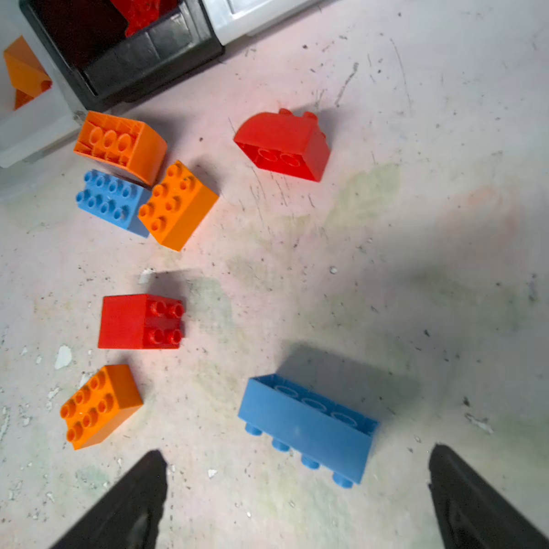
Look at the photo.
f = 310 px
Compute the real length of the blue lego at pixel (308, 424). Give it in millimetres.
Roughly 62 mm.
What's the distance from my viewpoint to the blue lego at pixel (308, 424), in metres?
The blue lego at pixel (308, 424) sits about 0.140 m away.
